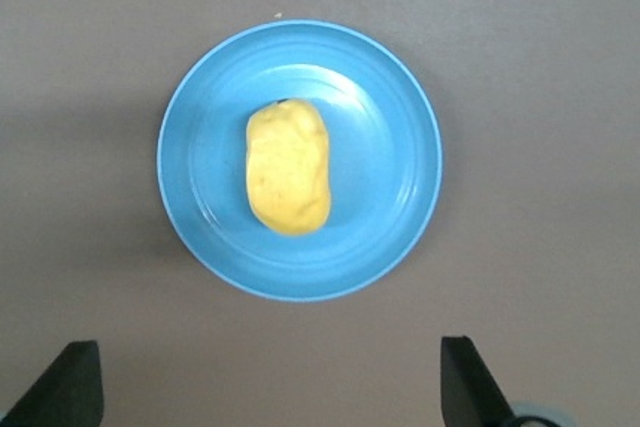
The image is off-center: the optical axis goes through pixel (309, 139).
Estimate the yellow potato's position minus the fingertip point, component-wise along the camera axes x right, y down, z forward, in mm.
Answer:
(-3, -61, 201)
